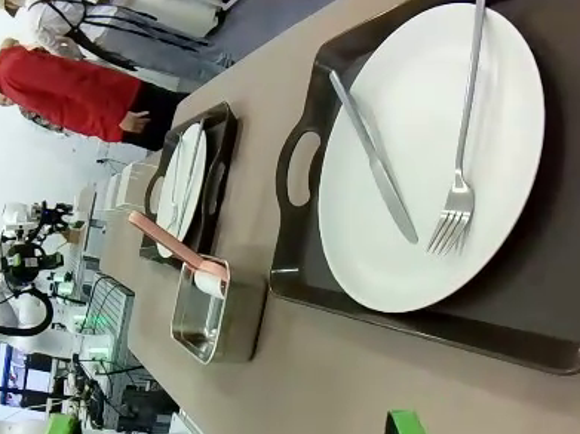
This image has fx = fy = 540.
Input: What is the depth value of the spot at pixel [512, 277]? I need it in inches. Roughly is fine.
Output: 13 inches
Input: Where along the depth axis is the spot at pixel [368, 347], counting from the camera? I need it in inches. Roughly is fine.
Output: 18 inches
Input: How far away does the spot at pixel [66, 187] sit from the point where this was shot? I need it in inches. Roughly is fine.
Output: 174 inches
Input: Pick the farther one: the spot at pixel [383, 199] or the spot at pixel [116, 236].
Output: The spot at pixel [116, 236]
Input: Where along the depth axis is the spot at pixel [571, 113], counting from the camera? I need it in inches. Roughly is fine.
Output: 13 inches
